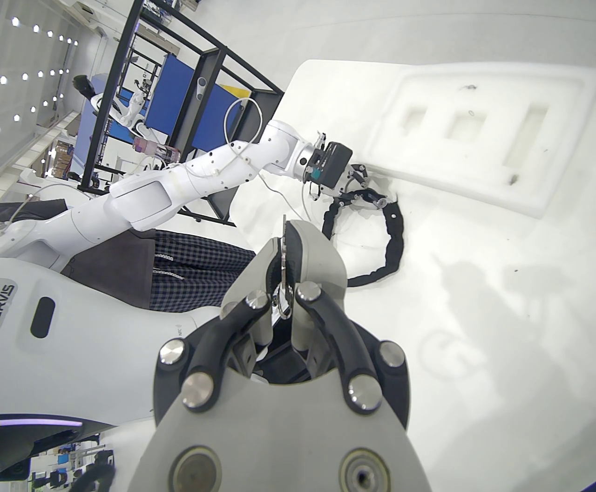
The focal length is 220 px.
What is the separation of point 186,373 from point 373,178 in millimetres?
491

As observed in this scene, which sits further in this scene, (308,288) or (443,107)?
(443,107)

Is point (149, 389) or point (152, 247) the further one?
point (152, 247)

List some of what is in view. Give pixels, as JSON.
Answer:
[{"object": "key", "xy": [283, 242]}]

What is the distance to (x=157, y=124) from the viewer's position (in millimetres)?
1792

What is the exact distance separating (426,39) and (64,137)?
620.3cm

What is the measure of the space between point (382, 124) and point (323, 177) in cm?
21.6

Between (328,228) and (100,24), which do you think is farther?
(100,24)

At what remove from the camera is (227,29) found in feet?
9.974

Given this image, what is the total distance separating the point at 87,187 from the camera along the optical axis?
0.923 meters

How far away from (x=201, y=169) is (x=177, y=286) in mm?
580

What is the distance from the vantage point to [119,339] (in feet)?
1.187

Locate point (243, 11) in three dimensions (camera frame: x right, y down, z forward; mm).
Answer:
(-672, -3074, 2861)

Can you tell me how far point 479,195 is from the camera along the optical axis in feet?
1.042

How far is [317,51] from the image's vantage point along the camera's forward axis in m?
1.668

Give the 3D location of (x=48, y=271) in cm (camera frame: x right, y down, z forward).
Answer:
(-40.3, 5.8, 34.2)

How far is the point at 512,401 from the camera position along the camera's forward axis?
10.70 inches

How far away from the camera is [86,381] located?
0.300 metres
